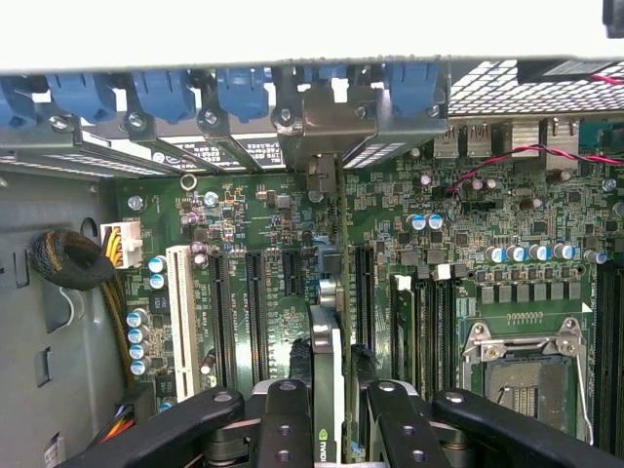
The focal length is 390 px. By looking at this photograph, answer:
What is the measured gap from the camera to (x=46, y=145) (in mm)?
104

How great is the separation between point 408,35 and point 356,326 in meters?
0.177

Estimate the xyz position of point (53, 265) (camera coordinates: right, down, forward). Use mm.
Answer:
(-102, 11, 150)

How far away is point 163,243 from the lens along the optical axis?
0.704 feet

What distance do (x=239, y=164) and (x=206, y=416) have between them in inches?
4.90

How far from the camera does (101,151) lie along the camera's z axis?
122 millimetres

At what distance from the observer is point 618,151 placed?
21.7 cm

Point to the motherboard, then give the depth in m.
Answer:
(468,321), 0.224 m

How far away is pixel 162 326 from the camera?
21.8 cm

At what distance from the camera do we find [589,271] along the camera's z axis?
22.4cm

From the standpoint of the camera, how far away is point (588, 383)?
23.1cm

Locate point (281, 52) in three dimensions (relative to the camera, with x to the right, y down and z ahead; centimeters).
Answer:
(-0.5, -3.2, 6.6)

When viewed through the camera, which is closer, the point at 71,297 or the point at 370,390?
the point at 370,390

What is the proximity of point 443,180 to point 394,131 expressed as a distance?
0.393 feet

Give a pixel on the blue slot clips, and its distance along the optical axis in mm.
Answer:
(245, 93), 93 mm

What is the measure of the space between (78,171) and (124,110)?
2.98 inches

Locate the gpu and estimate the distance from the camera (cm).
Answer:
(326, 351), 14.5 cm

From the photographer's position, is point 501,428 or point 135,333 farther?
point 135,333

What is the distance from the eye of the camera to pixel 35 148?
0.105 m

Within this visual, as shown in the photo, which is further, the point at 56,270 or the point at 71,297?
the point at 71,297
